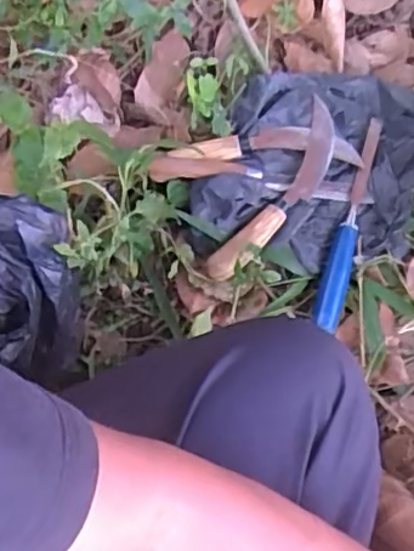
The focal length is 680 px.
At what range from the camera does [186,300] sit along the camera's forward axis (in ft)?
2.085

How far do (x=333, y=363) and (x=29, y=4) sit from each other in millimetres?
497

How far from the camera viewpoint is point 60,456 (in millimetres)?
277

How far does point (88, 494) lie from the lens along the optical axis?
0.928ft

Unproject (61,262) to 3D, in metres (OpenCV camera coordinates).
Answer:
(-0.116, -0.010, 0.565)

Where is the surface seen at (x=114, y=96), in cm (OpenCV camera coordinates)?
(-9.2, -18.2, 70.1)

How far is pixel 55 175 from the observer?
58.3cm

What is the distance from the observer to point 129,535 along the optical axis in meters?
0.300

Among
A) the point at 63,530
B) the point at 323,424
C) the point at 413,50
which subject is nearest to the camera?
the point at 63,530

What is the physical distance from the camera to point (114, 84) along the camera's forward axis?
0.702 metres

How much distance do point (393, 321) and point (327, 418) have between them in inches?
10.13

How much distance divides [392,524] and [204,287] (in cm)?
26.0

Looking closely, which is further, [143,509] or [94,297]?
[94,297]

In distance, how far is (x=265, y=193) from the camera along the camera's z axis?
0.642 m

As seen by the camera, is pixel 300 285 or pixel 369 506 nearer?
pixel 369 506

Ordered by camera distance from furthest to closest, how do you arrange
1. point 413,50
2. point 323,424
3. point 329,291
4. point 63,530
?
1. point 413,50
2. point 329,291
3. point 323,424
4. point 63,530

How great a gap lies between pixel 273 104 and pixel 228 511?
1.438 feet

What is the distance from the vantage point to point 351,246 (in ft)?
2.088

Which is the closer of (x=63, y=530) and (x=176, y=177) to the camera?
(x=63, y=530)

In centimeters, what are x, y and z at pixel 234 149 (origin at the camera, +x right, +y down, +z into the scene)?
(2.8, -12.2, 66.2)

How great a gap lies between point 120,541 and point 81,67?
49.6cm

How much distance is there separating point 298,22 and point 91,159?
268mm

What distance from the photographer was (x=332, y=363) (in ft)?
1.317
